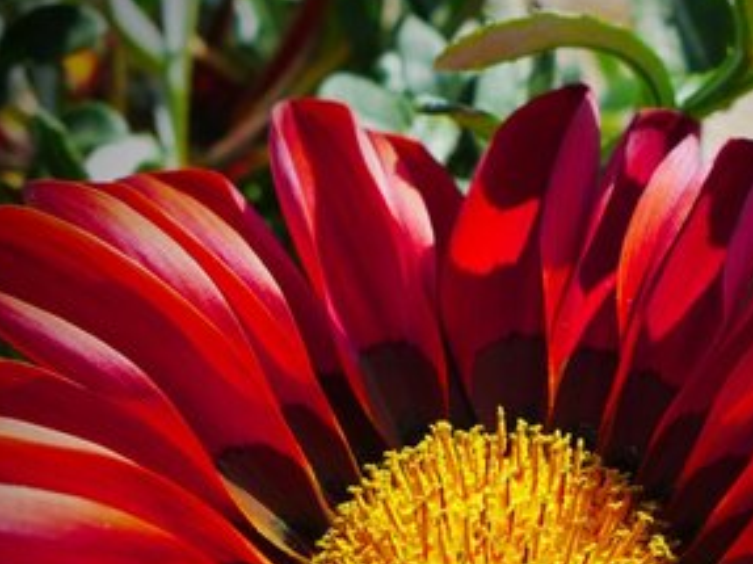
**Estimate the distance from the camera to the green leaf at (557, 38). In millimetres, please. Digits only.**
163

